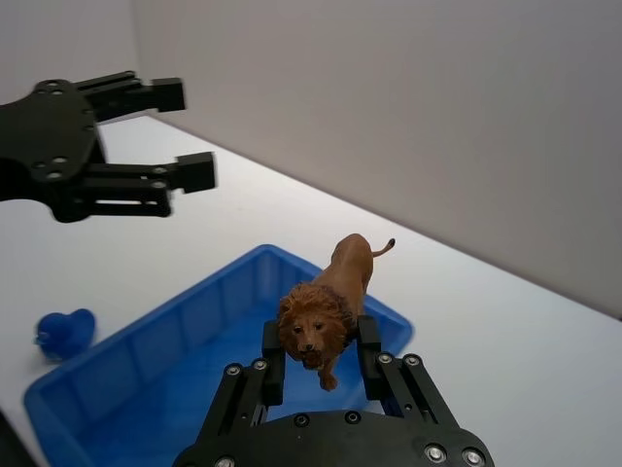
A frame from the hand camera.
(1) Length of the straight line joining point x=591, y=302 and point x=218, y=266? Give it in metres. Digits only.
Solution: 0.469
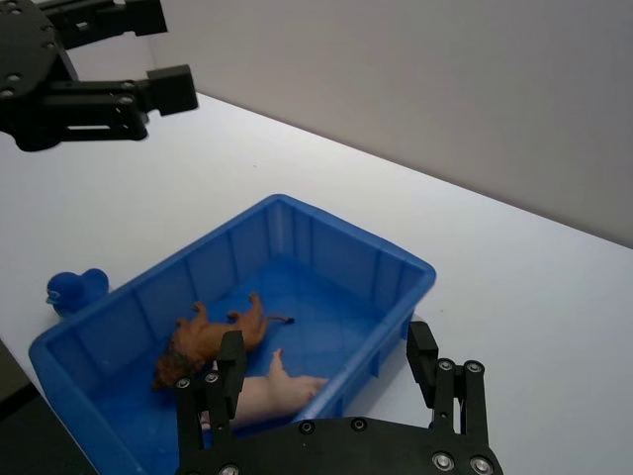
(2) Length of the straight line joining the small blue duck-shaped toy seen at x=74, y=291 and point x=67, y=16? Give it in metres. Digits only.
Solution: 0.232
